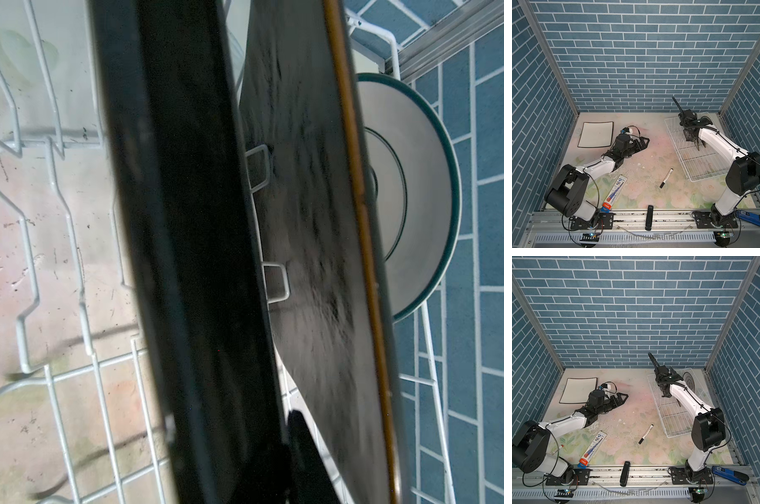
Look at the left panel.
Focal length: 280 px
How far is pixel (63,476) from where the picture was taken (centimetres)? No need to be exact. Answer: 21 centimetres
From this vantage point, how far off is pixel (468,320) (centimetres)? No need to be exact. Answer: 35 centimetres
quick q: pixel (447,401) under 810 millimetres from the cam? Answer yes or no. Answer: yes
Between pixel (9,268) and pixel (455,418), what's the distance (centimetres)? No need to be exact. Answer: 50 centimetres
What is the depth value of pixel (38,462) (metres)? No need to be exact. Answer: 0.20 metres
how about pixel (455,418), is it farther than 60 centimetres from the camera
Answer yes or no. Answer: no
